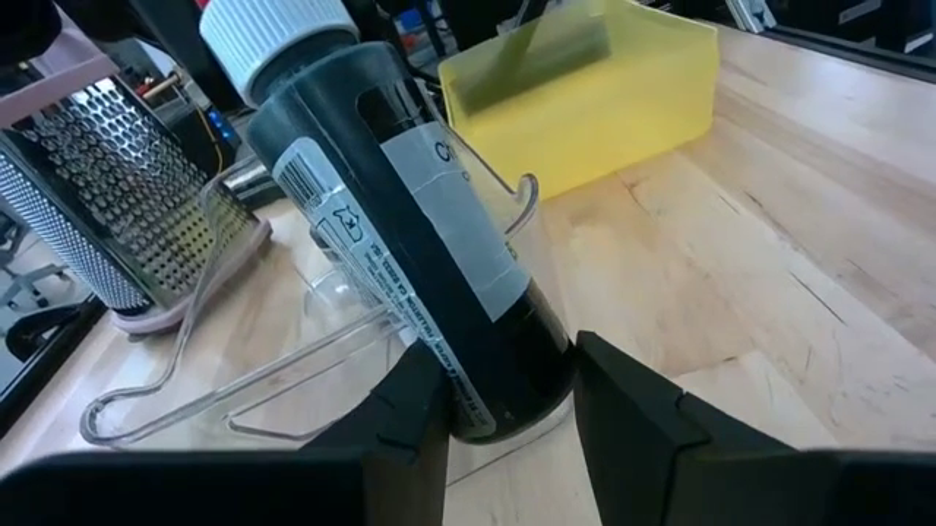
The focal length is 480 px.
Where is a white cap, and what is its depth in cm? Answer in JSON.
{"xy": [252, 28], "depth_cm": 8.3}
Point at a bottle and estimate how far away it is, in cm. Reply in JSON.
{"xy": [345, 136], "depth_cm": 8.2}
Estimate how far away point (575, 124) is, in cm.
30.8
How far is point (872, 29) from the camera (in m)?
0.519
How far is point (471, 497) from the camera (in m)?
0.194
